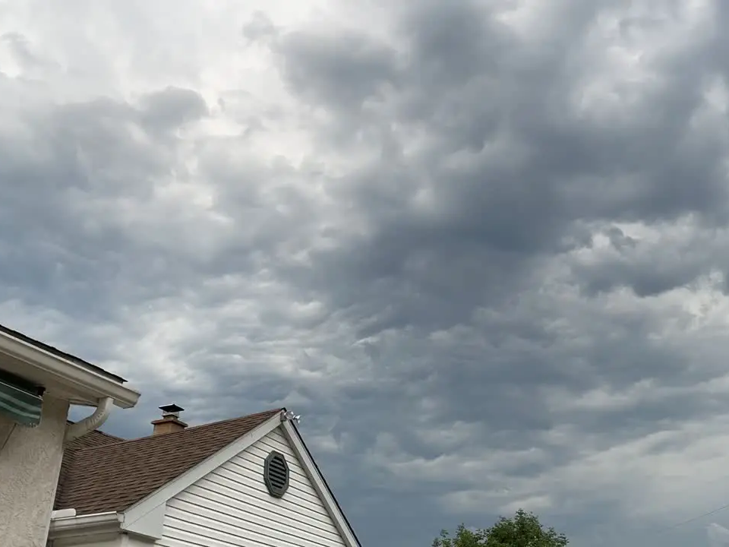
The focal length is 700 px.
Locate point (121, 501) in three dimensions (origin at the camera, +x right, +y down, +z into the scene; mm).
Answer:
(-3644, 3397, 10513)

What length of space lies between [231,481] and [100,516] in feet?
9.77

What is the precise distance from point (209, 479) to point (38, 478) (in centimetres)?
520

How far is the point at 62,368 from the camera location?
707 centimetres

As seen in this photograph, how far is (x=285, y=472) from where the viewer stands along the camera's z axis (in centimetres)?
1378

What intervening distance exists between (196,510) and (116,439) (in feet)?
23.0

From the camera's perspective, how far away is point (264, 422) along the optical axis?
13.5 meters

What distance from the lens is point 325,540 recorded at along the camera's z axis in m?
14.5

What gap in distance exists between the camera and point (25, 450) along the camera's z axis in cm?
693

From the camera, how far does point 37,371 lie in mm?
6981

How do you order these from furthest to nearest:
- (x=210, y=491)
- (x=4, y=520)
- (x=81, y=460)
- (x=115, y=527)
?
(x=81, y=460), (x=210, y=491), (x=115, y=527), (x=4, y=520)

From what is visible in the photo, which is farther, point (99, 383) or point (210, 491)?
point (210, 491)

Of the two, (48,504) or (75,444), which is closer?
(48,504)

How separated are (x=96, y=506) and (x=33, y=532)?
4048mm

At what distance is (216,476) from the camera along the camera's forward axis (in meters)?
12.2

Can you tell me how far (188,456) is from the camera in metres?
12.3

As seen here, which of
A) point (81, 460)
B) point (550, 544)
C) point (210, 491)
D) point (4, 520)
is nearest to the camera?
point (4, 520)

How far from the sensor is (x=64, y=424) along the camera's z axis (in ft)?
24.7

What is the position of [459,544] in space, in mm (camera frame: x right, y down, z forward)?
(6542, 18834, 48929)

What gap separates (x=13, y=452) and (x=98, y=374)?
1094 millimetres

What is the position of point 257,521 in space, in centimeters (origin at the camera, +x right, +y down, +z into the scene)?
(-195, 448, 1271)

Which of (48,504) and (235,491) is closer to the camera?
(48,504)

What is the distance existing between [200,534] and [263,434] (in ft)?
8.06
